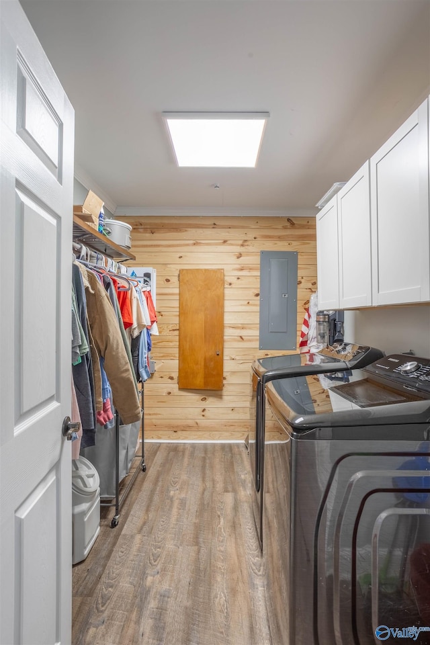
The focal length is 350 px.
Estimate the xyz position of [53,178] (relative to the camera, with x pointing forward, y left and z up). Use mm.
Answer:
(1035, 473, 422)

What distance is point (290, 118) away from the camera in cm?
197

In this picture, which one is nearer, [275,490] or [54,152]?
[54,152]

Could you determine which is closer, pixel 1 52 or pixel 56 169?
pixel 1 52

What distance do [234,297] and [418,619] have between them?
9.44ft

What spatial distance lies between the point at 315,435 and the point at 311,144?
1947 millimetres

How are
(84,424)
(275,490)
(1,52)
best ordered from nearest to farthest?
(1,52) < (275,490) < (84,424)

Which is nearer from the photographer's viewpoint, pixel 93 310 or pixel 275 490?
pixel 275 490

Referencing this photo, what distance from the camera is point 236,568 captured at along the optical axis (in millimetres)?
1819

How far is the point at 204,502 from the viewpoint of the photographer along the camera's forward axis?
7.98ft

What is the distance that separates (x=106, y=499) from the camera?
94.3 inches

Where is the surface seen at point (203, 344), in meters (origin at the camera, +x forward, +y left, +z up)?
(3.61, 0.11, -0.22)

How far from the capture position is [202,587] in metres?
1.69

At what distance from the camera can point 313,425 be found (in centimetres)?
104

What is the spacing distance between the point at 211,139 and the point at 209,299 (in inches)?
66.4

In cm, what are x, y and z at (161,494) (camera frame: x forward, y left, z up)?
(254, 38, -124)

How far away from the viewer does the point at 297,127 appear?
2062 mm

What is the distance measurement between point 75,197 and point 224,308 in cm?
169

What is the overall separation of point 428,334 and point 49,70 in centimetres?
174

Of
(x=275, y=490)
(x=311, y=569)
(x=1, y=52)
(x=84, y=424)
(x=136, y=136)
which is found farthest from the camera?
(x=136, y=136)

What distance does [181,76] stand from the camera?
64.6 inches

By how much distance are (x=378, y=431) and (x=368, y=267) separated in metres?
0.87

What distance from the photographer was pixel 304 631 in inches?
41.2
